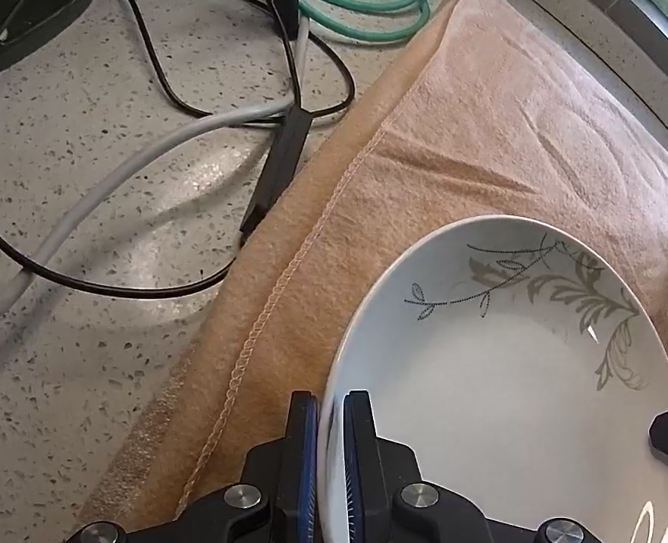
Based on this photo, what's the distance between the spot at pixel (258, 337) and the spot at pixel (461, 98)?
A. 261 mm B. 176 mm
B
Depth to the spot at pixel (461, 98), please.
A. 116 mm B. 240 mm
B
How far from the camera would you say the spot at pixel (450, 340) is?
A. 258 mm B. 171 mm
B
